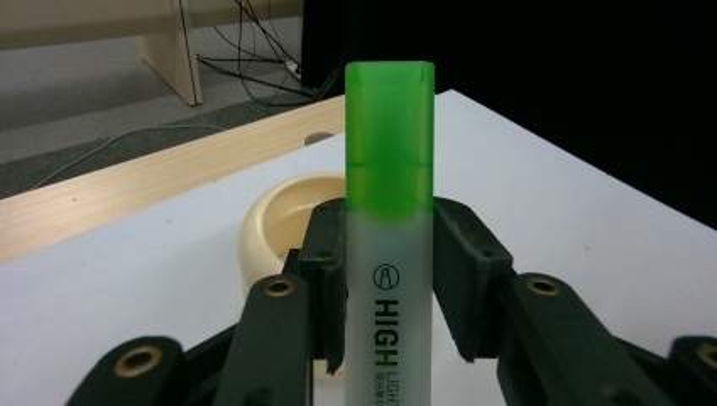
Find the distance between the surface at (103, 330) and the camera. -> 23.6 centimetres
Quick one: depth of the green highlighter at (389, 210)? -> 8.7 centimetres
From this vantage point, how far off is the surface at (533, 378)? -> 6.1 centimetres
How far off is the surface at (511, 164) from whoever took this picture? -> 44.5 centimetres
Need to know the nearer one: the surface at (134, 107) or the surface at (533, 308). -> the surface at (533, 308)
